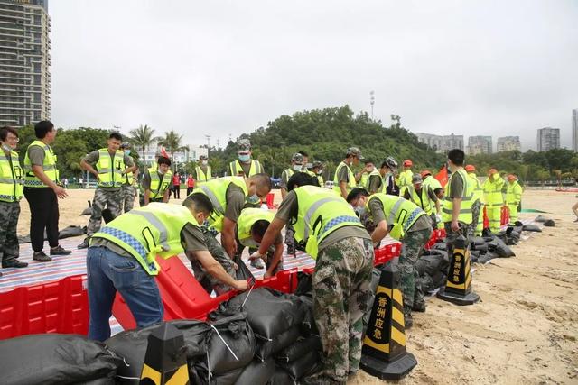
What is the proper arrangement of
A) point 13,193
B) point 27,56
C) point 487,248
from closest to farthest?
1. point 13,193
2. point 487,248
3. point 27,56

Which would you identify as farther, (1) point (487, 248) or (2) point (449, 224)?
(1) point (487, 248)

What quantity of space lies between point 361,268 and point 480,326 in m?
2.08

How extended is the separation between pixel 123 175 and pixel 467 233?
5966mm

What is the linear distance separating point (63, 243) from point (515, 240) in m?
9.53

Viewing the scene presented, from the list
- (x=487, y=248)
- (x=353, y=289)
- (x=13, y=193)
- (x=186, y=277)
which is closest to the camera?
(x=353, y=289)

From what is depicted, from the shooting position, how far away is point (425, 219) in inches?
150

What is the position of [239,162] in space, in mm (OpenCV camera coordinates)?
(-752, -456, 5512)

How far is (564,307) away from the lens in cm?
431

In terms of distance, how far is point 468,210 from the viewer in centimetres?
568

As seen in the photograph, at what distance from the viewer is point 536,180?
5334cm

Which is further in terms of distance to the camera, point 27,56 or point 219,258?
point 27,56

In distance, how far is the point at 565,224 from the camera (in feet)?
41.0

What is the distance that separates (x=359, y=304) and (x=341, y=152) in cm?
6247

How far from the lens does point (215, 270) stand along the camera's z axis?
2238mm

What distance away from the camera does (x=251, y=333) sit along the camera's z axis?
6.61 feet

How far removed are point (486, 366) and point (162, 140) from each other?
51.7 m

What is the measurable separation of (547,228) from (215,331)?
504 inches

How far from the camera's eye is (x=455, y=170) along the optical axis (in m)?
5.19

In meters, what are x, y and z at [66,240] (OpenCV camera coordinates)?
(-4.23, 0.91, 6.85)

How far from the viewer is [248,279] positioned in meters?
3.16

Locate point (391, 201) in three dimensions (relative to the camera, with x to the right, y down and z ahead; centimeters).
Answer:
(109, 10, 384)

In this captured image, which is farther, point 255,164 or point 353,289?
point 255,164
